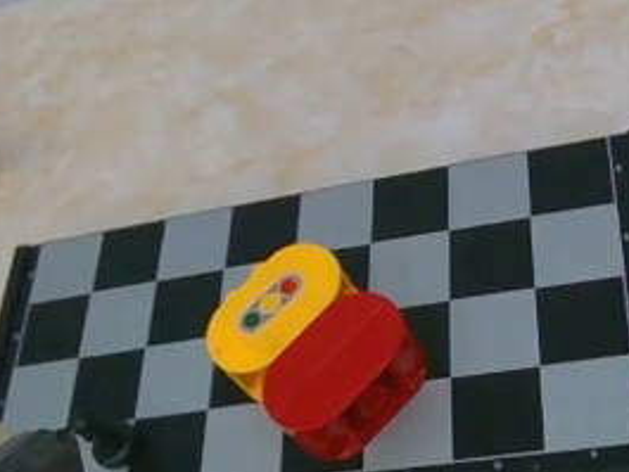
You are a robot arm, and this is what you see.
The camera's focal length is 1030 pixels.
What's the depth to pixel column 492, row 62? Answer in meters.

0.537

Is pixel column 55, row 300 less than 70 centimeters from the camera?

Yes

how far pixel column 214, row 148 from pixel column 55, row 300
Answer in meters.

0.127

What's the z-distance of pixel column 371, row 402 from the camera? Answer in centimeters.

38.9

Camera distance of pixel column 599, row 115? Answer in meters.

0.493

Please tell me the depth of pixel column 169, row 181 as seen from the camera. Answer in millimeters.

579

